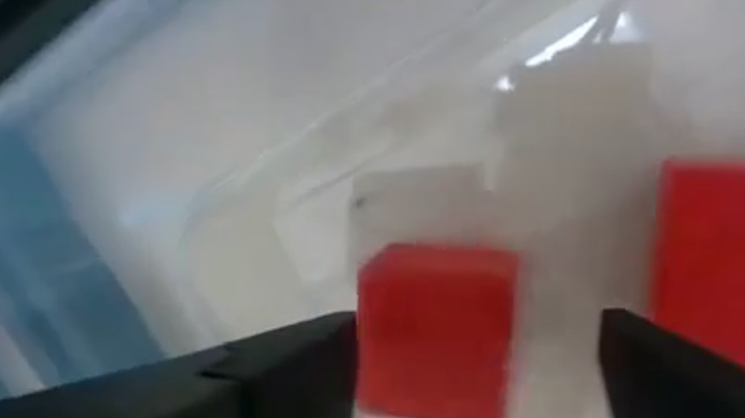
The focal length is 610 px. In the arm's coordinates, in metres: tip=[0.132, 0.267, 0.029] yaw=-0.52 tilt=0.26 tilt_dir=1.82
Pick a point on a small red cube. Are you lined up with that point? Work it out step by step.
Small red cube: pixel (439, 334)
Spot straight below the gripper: (486, 313)
Gap right in the image ≈ -0.010 m
Gap up in the image ≈ -0.005 m
Image right, in the arm's axes = (cos(yaw), sin(yaw)) = (cos(-0.52), sin(-0.52)) = (0.868, -0.497)
Image up, in the arm's axes = (-sin(yaw), cos(yaw)) = (0.497, 0.868)
Move = gap right × image right + gap up × image up = -0.010 × (0.868, -0.497) + (-0.005) × (0.497, 0.868) = (-0.011, 0.001) m
New position = tip + move = (0.132, 0.267) + (-0.011, 0.001) = (0.121, 0.268) m
Length of the move = √((-0.011)² + 0.001²) = 0.011 m
Lined up (within 0.02 m)? 0.011 < 0.02, so yes
